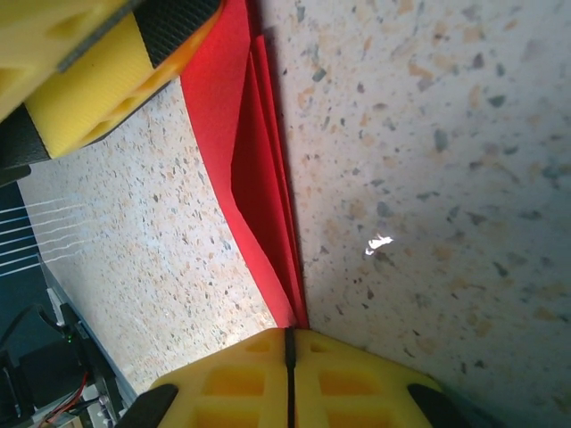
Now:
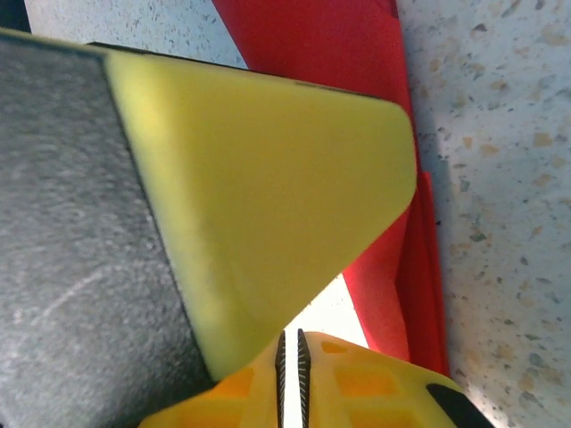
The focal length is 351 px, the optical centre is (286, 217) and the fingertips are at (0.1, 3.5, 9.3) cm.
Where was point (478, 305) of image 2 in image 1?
[328, 161]
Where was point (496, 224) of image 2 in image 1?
[332, 51]
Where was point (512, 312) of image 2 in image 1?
[357, 158]
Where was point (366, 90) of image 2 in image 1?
out of view
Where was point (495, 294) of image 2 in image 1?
[341, 141]
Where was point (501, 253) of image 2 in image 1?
[341, 87]
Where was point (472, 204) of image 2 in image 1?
[310, 35]
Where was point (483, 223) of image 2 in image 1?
[321, 55]
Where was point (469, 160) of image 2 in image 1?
out of view
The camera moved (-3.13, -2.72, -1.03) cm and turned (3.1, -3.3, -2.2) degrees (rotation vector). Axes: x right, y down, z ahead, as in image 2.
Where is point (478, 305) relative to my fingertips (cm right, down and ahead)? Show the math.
Match in image 1: (328, 161)
Lens distortion: small
With the camera's turn undone = (328, 161) rotated by (-3.1, 3.3, 2.2) degrees = (350, 182)
Disparity in x = 350 - 478 = -128 px
Pixels from centre = 350 - 286 = 64 px
Depth = (focal length * move right - pixels from centre * move ahead) / disparity = (351 * (-3.13) - 64 * (-1.03)) / (-128) = (-1098.63 - (-65.92)) / (-128) = -1032.71 / (-128) = 8.1 cm
Right of the camera = (x - centre x) * depth / focal length = (478 - 286) * 8.1 / 351 = 4.4 cm
Down from the camera = (y - centre y) * depth / focal length = (305 - 217) * 8.1 / 351 = 2.0 cm
Offset = (right, down, depth) - fingertips = (4.4, 2.0, 8.1) - (0.1, 3.5, 9.3) = (4.3, -1.5, -1.2) cm
Would closing now pinch that exact spot? maybe
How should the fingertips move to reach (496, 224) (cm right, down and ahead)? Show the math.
Match in image 1: (332, 51)
Lens distortion: small
With the camera's turn undone = (332, 51) rotated by (-3.1, 3.3, 2.2) degrees = (357, 74)
Disparity in y = 74 - 224 = -150 px
Pixels from centre = 74 - 217 = -143 px
Depth = (focal length * move down - pixels from centre * move ahead) / disparity = (351 * (-2.72) - (-143) * (-1.03)) / (-150) = (-954.72 - 147.29) / (-150) = -1102.01 / (-150) = 7.3 cm
Right of the camera = (x - centre x) * depth / focal length = (496 - 286) * 7.3 / 351 = 4.4 cm
Down from the camera = (y - centre y) * depth / focal length = (224 - 217) * 7.3 / 351 = 0.1 cm
Offset = (right, down, depth) - fingertips = (4.4, 0.1, 7.3) - (0.1, 3.5, 9.3) = (4.3, -3.4, -2.0) cm
Would closing now pinch that exact spot? no
